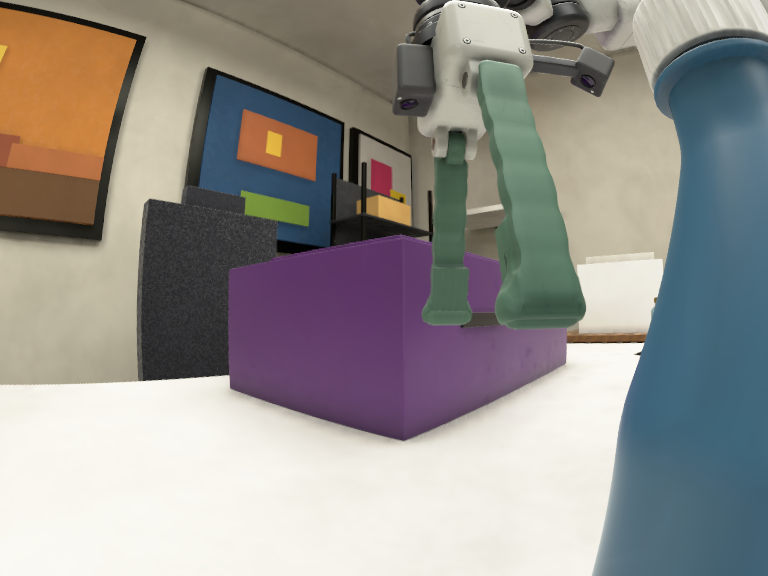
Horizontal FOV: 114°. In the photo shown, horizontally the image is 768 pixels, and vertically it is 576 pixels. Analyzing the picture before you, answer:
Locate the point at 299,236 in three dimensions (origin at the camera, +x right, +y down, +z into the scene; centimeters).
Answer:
(-58.0, -35.4, 258.1)

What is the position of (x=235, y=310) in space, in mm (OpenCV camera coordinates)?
(-261, 39, 640)

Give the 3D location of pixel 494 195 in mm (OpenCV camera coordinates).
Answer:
(947, -793, 3141)

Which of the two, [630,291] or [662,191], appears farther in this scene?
[662,191]

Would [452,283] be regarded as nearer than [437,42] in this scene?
No

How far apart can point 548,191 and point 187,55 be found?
2.712 m

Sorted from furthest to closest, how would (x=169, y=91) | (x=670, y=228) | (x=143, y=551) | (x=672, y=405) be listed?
1. (x=670, y=228)
2. (x=169, y=91)
3. (x=143, y=551)
4. (x=672, y=405)

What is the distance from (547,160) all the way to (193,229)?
2.687 meters

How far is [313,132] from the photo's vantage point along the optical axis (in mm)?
2700

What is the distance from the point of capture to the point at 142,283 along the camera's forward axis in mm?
1113

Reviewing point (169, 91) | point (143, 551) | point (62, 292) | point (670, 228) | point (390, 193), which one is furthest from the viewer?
point (390, 193)

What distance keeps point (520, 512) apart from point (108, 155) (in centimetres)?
226.1

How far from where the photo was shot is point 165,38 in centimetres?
182.8

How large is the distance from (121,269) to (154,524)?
1.999 metres

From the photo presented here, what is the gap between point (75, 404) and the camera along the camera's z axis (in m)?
0.414

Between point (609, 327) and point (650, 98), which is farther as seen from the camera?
point (650, 98)

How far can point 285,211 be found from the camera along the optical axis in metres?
2.474

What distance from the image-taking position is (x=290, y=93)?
103.53 inches

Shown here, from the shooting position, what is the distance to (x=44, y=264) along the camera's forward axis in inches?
54.50

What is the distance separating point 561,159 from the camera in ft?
9.013

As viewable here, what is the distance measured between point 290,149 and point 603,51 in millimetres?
2663

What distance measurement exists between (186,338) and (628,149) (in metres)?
3.060

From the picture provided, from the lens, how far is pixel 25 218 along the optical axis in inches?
49.84
